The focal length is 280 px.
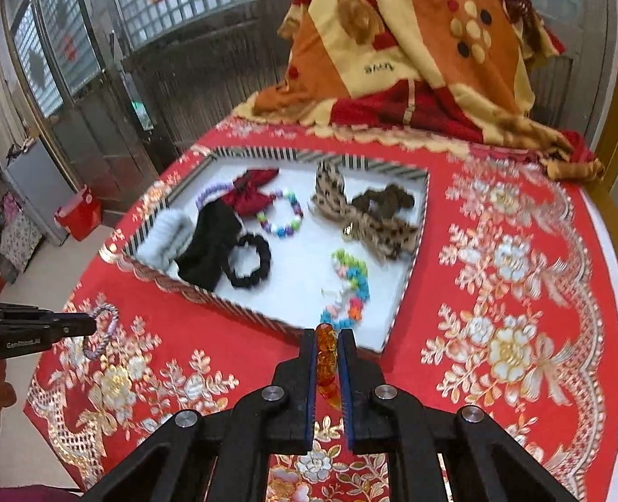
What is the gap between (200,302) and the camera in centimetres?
27.8

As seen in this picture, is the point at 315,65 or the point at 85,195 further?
the point at 85,195

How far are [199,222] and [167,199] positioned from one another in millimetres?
113

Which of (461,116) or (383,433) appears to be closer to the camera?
(383,433)

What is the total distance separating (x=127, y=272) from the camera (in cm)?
32.9

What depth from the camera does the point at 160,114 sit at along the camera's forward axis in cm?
100.5

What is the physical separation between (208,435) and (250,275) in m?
0.211

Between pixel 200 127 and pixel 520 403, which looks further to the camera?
pixel 200 127

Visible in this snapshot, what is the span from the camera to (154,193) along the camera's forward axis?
42.4cm

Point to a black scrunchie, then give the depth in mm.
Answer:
(248, 262), 299 mm

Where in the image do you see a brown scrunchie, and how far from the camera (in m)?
(384, 200), 0.289 m

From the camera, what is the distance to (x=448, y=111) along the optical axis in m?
0.420

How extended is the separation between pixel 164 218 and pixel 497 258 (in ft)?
1.294

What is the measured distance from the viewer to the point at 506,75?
377mm

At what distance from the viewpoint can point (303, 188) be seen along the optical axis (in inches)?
14.31

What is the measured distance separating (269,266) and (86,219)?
8.018ft

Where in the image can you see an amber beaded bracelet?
[325,361]

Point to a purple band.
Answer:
[206, 193]

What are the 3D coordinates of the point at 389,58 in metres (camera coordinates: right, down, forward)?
(0.155, -0.388, 0.446)

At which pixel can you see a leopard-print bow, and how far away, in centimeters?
[363,216], 28.7 centimeters

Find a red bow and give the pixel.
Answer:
(250, 192)

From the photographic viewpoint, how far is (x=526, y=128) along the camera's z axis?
1.116 ft

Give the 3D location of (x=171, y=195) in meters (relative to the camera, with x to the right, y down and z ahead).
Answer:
(-0.197, -0.081, 0.363)
